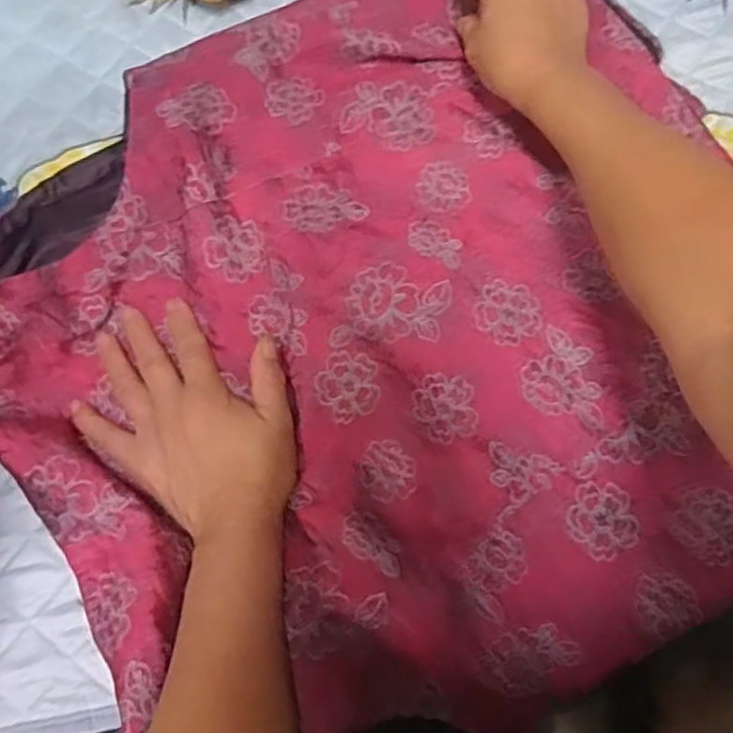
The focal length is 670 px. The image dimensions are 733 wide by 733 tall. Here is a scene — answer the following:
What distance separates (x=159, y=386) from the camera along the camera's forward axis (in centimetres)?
46.3

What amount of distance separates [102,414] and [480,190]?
1.023 feet

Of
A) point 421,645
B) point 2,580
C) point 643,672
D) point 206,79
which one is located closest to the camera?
point 421,645

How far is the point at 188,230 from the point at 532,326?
10.01 inches

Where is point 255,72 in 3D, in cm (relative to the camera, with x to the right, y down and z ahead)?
(-8.5, -22.9, 51.5)

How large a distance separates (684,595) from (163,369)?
1.204ft

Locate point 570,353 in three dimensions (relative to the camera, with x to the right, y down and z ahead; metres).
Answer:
(0.139, -0.010, 0.447)

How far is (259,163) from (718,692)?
0.702 meters

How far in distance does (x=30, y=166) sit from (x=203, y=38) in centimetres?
16.8

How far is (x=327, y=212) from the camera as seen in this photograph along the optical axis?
482 mm

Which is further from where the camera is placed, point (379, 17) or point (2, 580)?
point (379, 17)

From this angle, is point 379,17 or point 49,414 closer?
point 49,414

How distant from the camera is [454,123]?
501 mm

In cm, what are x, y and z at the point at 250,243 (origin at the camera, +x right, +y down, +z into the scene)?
(-8.4, -9.1, 49.0)

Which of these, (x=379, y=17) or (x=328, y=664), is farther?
(x=379, y=17)

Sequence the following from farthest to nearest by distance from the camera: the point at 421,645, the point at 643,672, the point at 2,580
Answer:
the point at 643,672
the point at 2,580
the point at 421,645

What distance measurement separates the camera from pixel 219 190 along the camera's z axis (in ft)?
1.595

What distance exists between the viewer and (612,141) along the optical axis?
1.222ft

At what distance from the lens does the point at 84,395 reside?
0.487 meters

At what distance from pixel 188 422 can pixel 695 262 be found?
31.8 cm

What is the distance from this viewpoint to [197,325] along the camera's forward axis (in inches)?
19.01

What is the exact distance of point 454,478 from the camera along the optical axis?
43.4cm

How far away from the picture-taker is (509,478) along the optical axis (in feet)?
1.414
